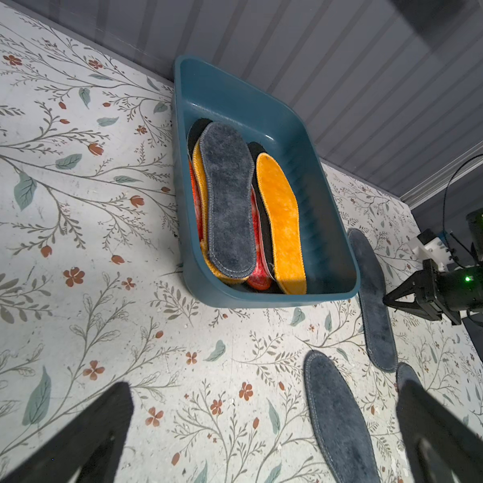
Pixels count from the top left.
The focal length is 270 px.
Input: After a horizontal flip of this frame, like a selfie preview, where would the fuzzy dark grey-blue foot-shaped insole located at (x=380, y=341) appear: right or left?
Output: Left
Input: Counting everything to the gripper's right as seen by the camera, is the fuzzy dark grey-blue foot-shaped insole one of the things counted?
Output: Yes
